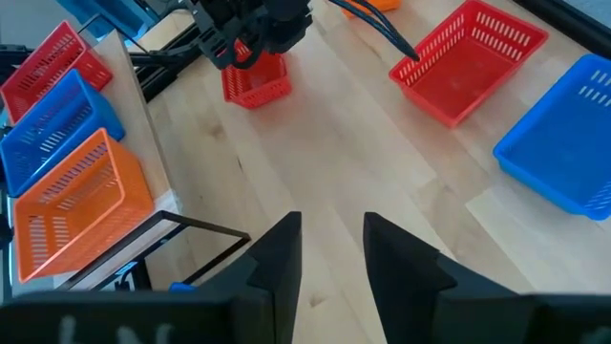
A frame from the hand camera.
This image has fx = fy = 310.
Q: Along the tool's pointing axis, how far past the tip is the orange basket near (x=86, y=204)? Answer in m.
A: About 0.268 m along the axis.
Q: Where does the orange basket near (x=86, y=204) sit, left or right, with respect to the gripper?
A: Confirmed: left.
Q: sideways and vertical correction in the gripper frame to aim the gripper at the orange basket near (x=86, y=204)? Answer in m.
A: It's 0.302 m to the left and 0.130 m down in the gripper's frame.
